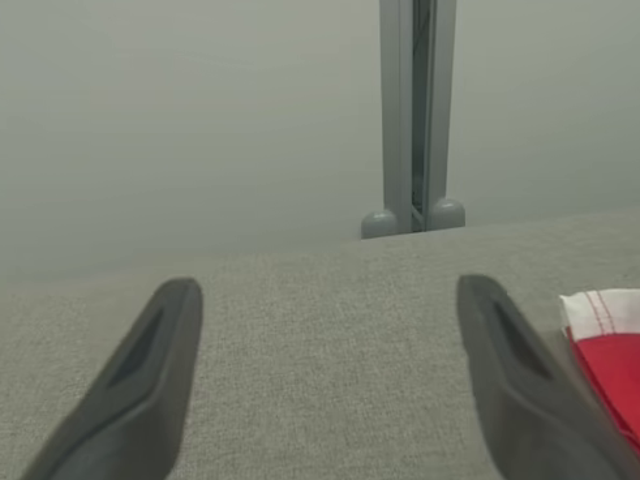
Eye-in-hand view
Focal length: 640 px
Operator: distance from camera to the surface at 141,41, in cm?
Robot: That's 58.7 cm.
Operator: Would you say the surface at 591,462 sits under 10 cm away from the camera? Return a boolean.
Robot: true
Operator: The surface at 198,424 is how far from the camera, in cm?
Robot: Maybe 26.1 cm.
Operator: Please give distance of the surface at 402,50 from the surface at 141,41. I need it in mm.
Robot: Somewhere around 243 mm.
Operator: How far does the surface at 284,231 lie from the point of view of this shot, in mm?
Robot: 694 mm from the camera.
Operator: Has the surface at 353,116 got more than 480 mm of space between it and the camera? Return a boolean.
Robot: true
